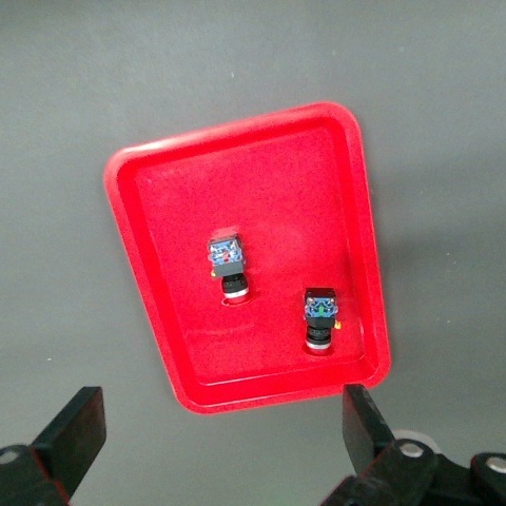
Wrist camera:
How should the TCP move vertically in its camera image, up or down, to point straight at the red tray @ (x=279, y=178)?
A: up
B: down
A
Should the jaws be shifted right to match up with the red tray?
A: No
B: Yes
B
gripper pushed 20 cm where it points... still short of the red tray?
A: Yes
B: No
A
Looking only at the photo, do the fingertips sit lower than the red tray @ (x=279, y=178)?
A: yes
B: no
A
